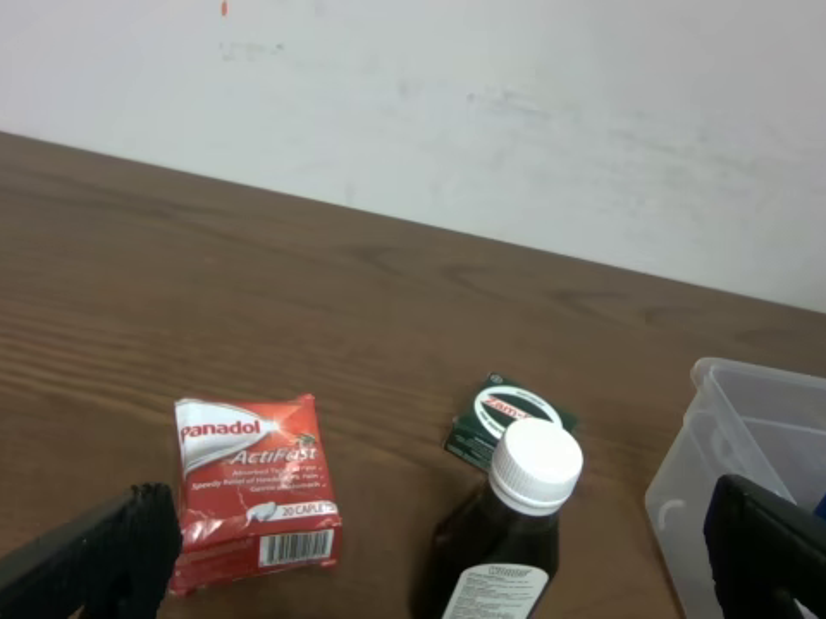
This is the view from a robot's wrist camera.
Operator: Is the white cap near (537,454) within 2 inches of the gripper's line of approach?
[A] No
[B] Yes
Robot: A
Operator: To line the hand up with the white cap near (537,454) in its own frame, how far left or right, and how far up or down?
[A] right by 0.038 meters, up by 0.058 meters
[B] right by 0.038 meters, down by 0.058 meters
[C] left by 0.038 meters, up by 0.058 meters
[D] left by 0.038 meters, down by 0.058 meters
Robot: B
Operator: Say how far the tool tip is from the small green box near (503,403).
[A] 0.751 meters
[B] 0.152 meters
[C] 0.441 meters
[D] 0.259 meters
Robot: D
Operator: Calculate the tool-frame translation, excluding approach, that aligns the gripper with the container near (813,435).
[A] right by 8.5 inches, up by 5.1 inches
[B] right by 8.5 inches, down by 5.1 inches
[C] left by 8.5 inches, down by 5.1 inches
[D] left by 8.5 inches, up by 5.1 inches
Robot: B
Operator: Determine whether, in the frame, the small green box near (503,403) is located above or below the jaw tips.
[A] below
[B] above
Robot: B
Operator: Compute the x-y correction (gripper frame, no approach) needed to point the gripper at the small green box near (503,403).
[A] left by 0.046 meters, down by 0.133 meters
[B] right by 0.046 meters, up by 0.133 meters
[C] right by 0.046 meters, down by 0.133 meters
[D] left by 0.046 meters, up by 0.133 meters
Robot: C
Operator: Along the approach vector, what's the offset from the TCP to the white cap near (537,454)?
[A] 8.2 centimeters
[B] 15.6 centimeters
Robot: A
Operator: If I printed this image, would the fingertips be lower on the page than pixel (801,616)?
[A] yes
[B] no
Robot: B
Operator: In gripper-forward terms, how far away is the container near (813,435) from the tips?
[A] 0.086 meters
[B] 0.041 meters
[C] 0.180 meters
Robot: C
